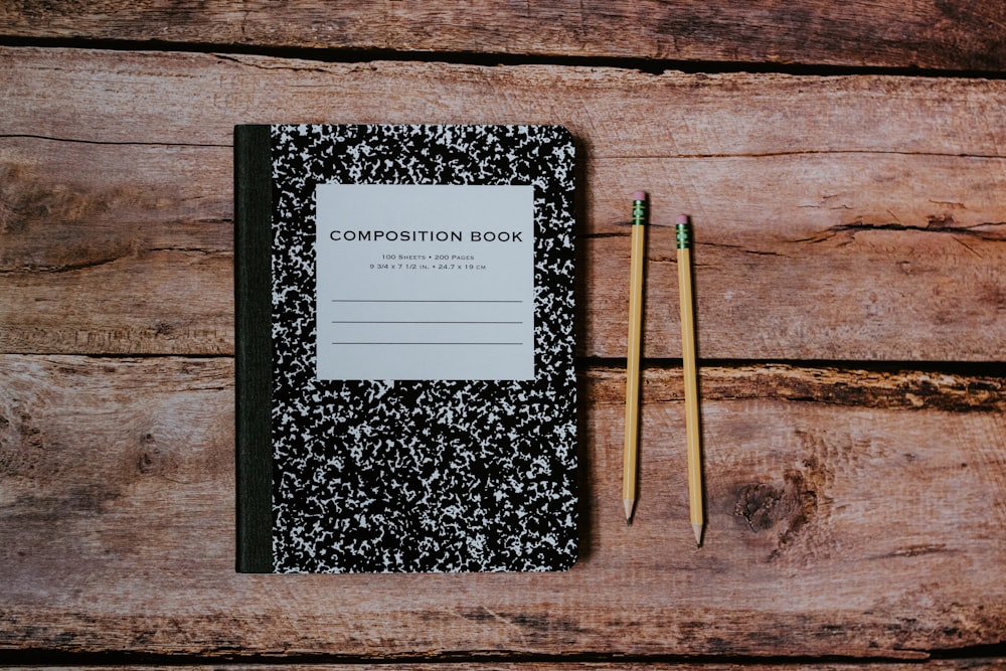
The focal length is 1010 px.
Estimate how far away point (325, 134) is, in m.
0.557
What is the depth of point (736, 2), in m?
0.584
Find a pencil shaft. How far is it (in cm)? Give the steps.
Location: (634, 368)
Edges: (628, 519), (638, 225)
Apparent span = sqrt((638 - 628)^2 + (519 - 225)^2) = 294 px
Actual span: about 16.4 cm
Distance = focal length * actual span / apparent span = 1010 * 16.4 / 294 = 56.3 cm
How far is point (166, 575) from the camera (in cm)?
56.1
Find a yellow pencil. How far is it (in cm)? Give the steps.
Location: (690, 371)
Edges: (681, 217), (699, 543)
Apparent span = sqrt((699 - 681)^2 + (543 - 217)^2) = 326 px
Actual span: about 18.2 cm
Distance = focal length * actual span / apparent span = 1010 * 18.2 / 326 = 56.4 cm
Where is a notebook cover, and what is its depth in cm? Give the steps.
Location: (403, 348)
Edges: (400, 128), (406, 568)
Apparent span = sqrt((406 - 400)^2 + (568 - 128)^2) = 440 px
Actual span: about 24.3 cm
Distance = focal length * actual span / apparent span = 1010 * 24.3 / 440 = 55.8 cm
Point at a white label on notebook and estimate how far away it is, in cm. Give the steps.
Location: (424, 283)
Edges: (315, 275), (532, 289)
Apparent span = sqrt((532 - 315)^2 + (289 - 275)^2) = 217 px
Actual span: about 12.0 cm
Distance = focal length * actual span / apparent span = 1010 * 12.0 / 217 = 55.9 cm
